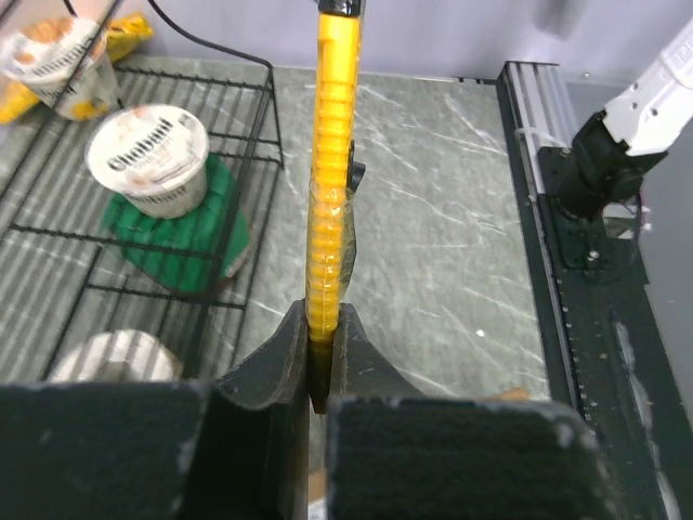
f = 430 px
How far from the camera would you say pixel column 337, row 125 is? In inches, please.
Its depth is about 3.9 in.

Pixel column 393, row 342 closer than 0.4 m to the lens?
No

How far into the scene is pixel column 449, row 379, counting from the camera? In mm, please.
That's 472 mm.

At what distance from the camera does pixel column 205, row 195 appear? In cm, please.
Looks like 39.8 cm.

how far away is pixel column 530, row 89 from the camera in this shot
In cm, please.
About 69.1 cm from the camera.

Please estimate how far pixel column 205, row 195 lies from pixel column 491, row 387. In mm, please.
roughly 364 mm

